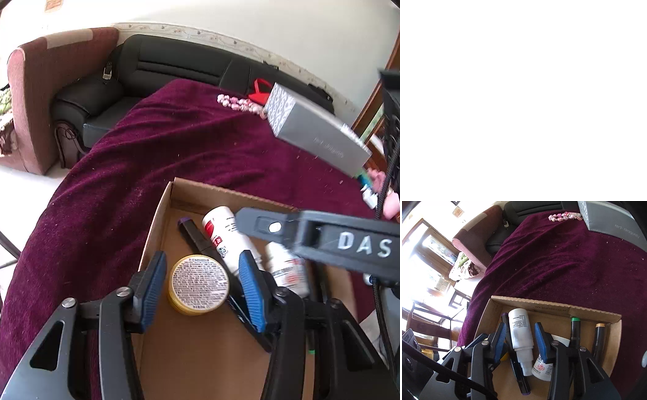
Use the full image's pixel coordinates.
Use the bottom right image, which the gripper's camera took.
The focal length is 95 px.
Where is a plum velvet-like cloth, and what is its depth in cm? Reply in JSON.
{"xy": [570, 265], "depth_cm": 14.7}
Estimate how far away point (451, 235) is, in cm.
155.6
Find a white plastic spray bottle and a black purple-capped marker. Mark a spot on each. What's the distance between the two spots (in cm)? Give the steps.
White plastic spray bottle: pixel (520, 331), depth ≈ 11.4 cm
Black purple-capped marker: pixel (516, 363), depth ≈ 11.1 cm
Offset in the image plane ≈ 4.9 cm
Depth offset = 11.4 − 11.1 = 0.3 cm
Distance = √(offset in the image plane² + depth offset²) = √(4.9² + 0.3²) = 4.9 cm
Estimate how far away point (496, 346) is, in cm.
7.3
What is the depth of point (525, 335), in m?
0.112
